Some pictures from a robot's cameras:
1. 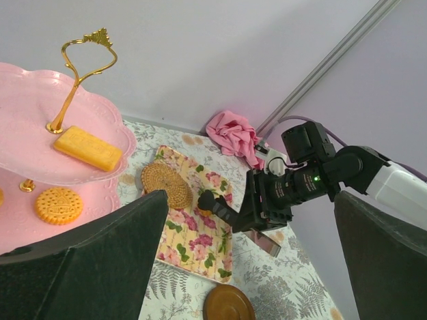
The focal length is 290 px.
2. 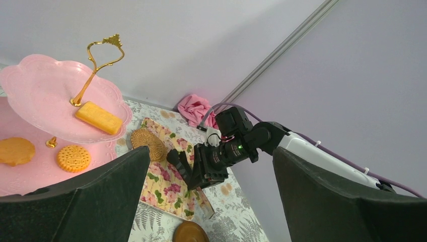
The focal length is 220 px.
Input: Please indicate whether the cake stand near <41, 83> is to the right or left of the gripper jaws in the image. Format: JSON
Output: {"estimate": "left"}
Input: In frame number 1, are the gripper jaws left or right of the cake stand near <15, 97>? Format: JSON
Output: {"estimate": "right"}
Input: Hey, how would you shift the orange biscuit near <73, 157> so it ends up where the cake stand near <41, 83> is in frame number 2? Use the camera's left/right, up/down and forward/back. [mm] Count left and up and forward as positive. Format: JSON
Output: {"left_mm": 1, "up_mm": 107, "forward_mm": -61}
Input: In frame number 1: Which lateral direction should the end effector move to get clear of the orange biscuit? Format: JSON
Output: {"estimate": "right"}
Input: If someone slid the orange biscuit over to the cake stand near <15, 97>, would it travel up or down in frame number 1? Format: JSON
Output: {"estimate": "up"}
